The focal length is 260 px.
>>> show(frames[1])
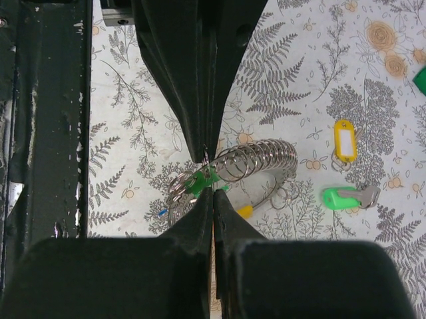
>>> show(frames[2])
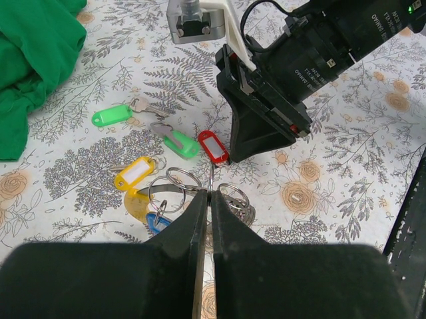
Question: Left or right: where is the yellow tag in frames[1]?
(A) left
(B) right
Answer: (B) right

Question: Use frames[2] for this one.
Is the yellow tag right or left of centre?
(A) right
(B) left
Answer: (B) left

